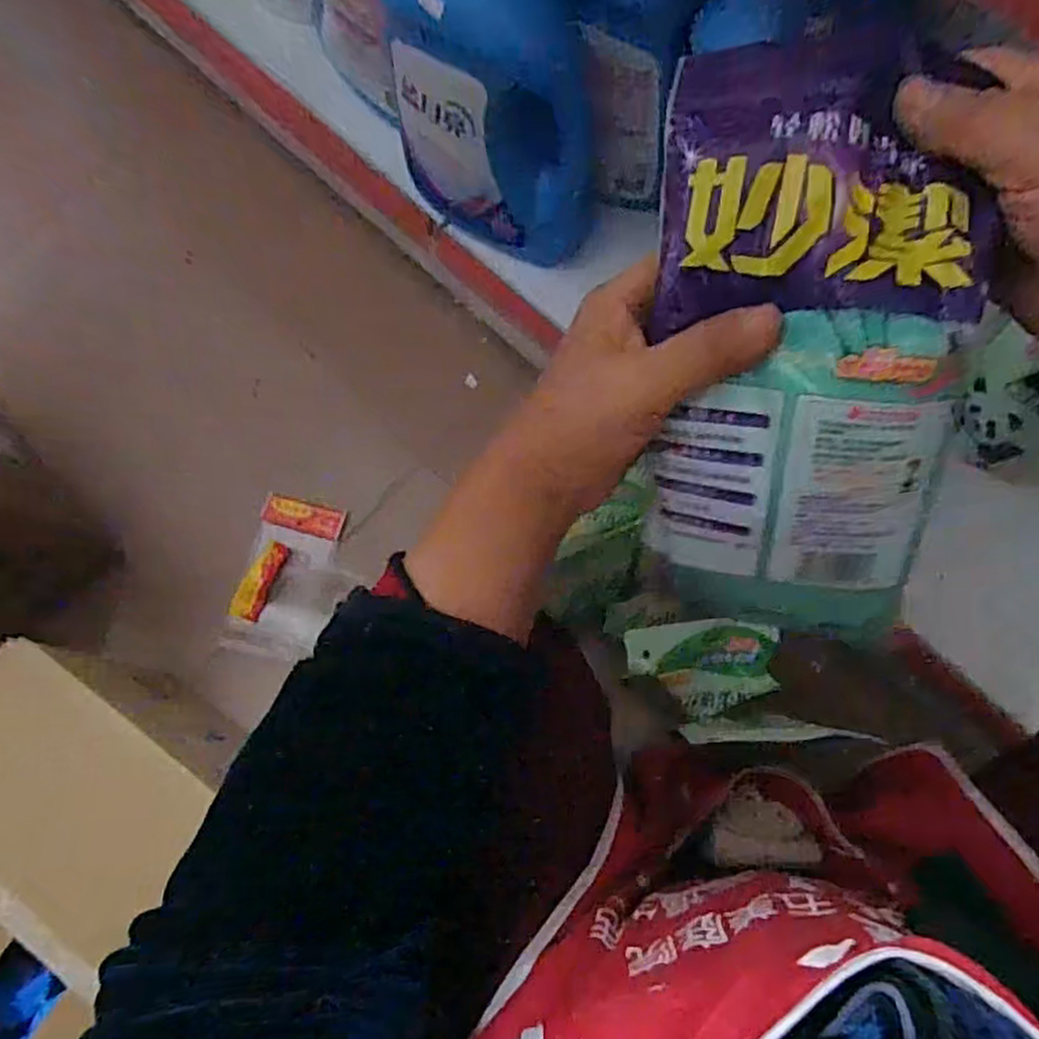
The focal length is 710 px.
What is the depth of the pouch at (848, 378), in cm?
28.3
